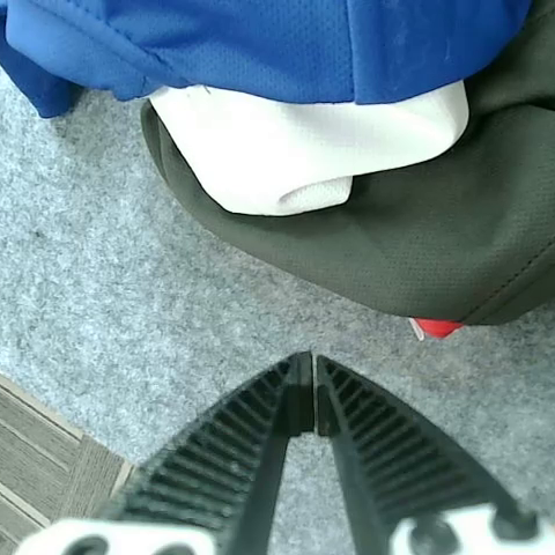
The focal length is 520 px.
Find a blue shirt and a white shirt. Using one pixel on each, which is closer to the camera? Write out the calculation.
Blue shirt: at (322, 45), depth ≈ 12.0 cm
White shirt: at (310, 152), depth ≈ 15.2 cm
Compare the depths: 12.0 < 15.2
Closer to the camera: blue shirt
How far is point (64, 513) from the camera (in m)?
1.182
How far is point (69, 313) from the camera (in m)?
0.257
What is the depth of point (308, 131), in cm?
14.9
